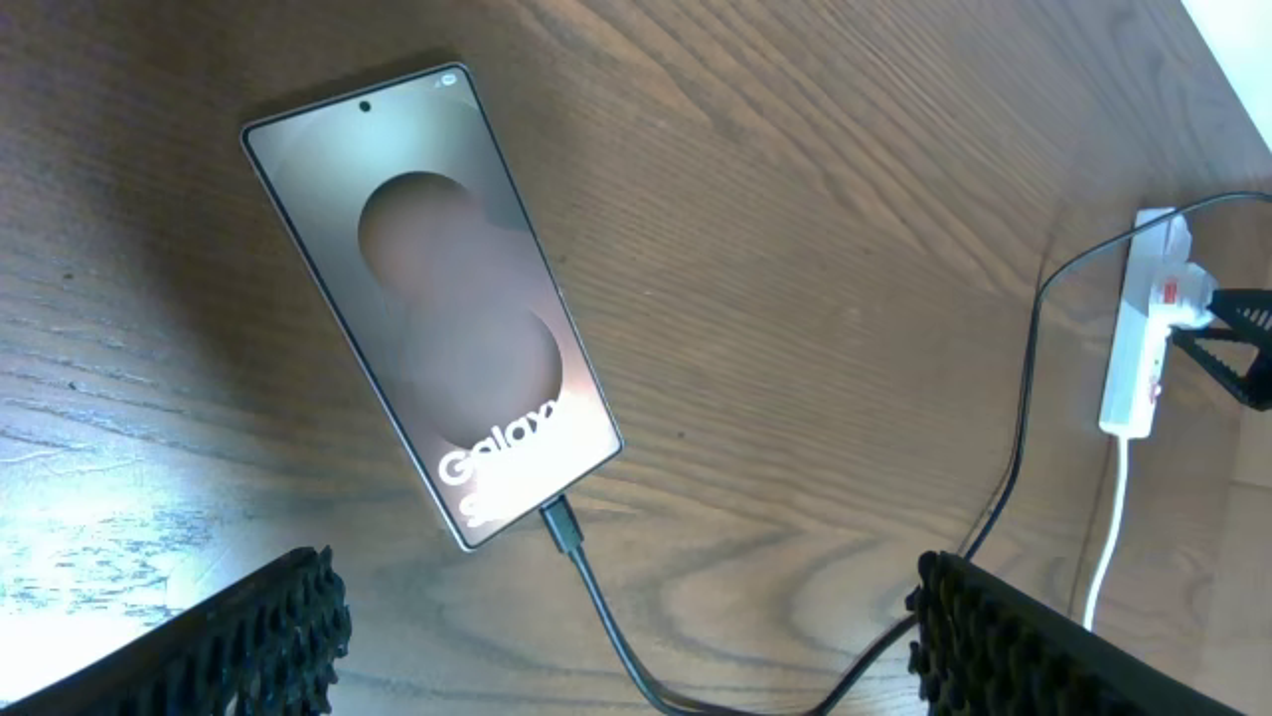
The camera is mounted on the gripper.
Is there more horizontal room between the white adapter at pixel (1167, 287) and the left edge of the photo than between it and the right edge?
yes
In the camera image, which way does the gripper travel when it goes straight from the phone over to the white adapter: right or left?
right
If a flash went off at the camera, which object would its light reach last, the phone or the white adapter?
the white adapter
